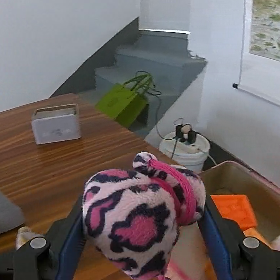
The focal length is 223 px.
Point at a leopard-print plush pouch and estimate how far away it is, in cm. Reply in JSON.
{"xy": [137, 212], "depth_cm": 8.6}
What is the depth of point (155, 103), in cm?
129.6
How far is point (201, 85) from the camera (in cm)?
142.2
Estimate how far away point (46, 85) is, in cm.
175.1
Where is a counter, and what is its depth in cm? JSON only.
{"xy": [55, 162], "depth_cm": 41.5}
